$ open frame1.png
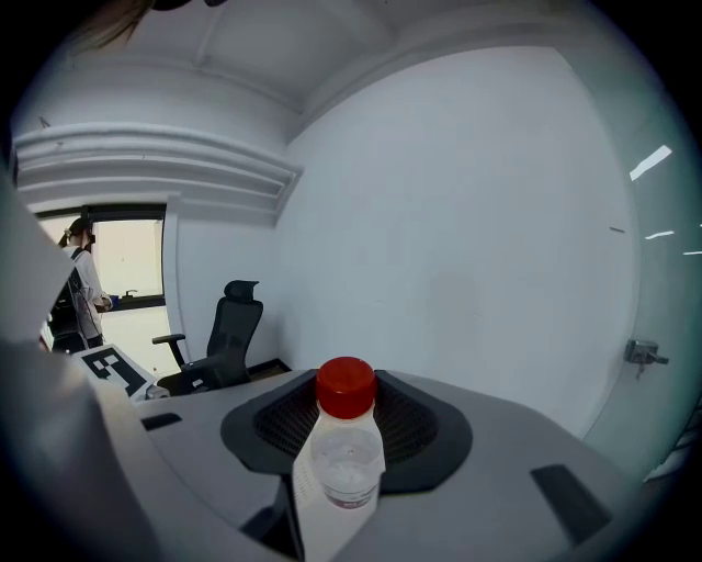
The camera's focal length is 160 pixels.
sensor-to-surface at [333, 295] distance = 107 cm
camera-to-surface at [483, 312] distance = 54 cm
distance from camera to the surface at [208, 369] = 61 cm
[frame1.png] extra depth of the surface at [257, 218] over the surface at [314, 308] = 22 cm
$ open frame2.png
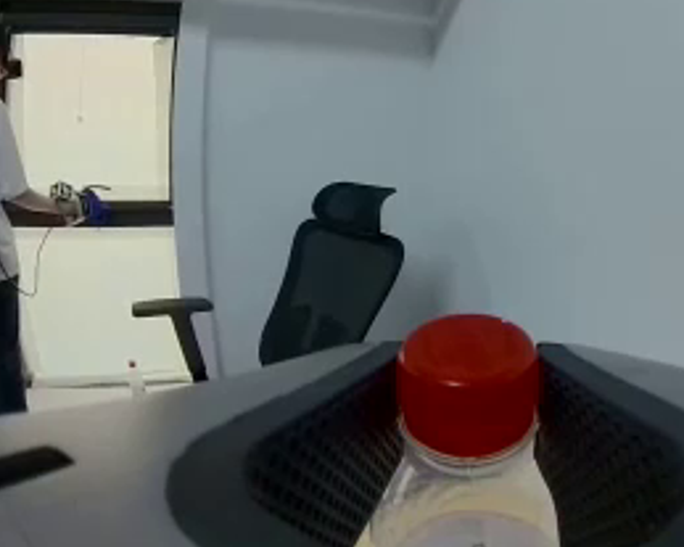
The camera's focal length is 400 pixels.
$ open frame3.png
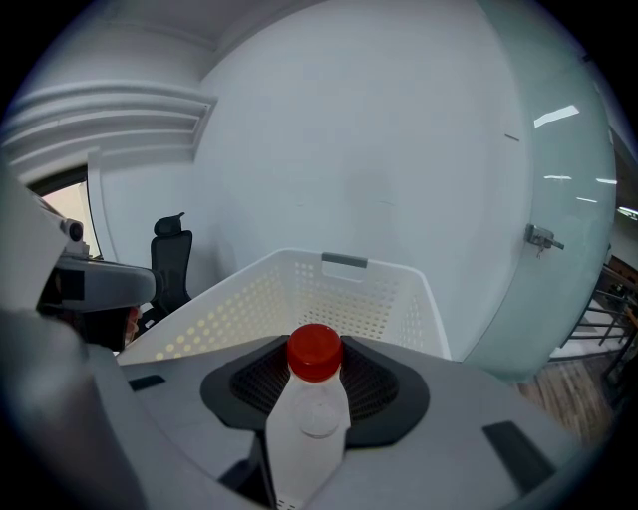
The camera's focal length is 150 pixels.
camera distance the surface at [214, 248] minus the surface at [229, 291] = 116 cm
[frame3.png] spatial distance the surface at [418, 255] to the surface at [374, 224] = 26 cm
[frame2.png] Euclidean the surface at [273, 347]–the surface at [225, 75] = 96 cm
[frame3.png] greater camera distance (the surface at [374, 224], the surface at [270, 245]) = the surface at [270, 245]
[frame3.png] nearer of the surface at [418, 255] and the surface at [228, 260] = the surface at [418, 255]
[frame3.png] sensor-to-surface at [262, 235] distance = 101 cm
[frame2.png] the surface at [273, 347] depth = 142 cm
